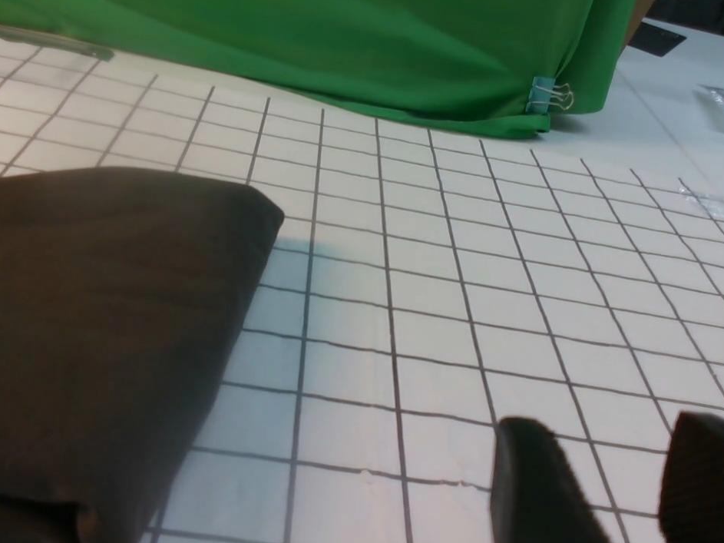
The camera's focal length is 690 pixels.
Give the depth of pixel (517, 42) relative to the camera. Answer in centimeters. It's about 63.3 centimeters away.
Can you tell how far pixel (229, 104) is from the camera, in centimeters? 59.5 centimeters from the camera.
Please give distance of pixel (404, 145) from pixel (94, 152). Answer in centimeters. About 25.3 centimeters, straight-line.
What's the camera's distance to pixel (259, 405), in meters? Pixel (259, 405) sits about 0.312 meters away.
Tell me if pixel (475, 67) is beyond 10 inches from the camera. Yes.
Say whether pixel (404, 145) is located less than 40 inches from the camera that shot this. Yes.
